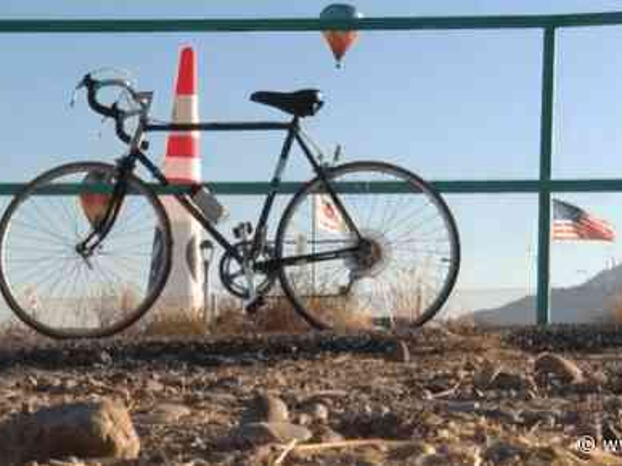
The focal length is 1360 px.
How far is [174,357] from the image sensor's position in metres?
4.87

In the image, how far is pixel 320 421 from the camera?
2.94m

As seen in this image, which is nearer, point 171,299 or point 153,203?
point 153,203

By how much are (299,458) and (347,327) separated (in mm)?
3327

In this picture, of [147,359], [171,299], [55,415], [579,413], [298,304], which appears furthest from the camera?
[171,299]

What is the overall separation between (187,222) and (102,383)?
2.65m

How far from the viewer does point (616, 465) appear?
238 cm

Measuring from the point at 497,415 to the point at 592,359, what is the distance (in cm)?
183

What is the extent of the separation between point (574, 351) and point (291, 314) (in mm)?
1674

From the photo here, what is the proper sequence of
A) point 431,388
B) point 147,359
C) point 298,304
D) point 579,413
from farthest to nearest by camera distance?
point 298,304
point 147,359
point 431,388
point 579,413

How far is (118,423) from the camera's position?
8.38 ft

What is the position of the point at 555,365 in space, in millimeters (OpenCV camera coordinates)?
(716, 389, 4017)

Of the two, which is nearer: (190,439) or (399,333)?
(190,439)

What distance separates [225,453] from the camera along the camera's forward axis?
243 centimetres

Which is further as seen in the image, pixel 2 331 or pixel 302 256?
pixel 2 331

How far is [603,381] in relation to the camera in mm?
3828

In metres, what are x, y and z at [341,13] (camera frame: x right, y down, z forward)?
(0.15, -1.05, 6.53)

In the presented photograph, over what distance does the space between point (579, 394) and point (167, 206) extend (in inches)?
124

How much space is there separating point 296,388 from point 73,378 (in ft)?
2.71

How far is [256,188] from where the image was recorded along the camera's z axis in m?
5.94

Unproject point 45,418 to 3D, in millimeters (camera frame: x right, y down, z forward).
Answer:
(-493, 346, 2509)

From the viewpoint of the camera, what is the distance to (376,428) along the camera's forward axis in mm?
2750

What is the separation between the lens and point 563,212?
12401 mm
